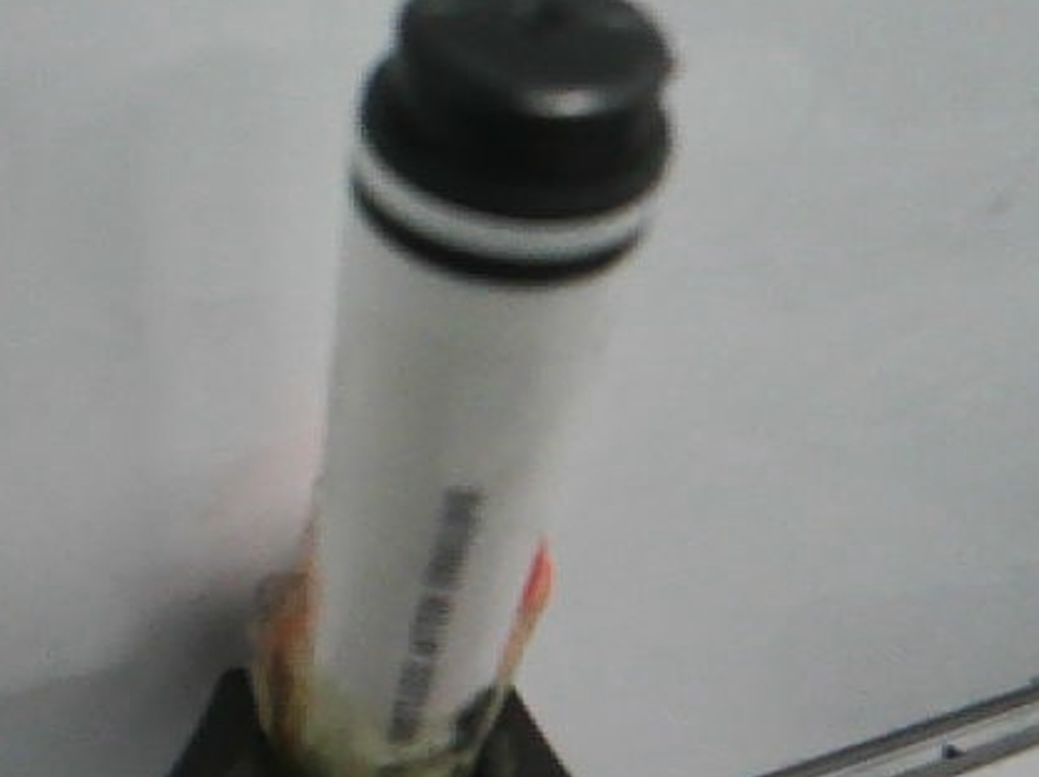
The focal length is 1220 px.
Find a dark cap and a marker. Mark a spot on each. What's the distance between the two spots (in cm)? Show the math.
Dark cap: at (514, 93), depth ≈ 5.2 cm
Marker: at (509, 155), depth ≈ 5.2 cm
Gap in the image plane ≈ 0.2 cm
Depth gap = 5.2 − 5.2 = 0.0 cm
Distance = √(gap in the image plane² + depth gap²) = √(0.2² + 0.0²) = 0.2 cm
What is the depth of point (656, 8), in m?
0.091
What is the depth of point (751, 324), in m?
0.123
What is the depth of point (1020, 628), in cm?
21.1
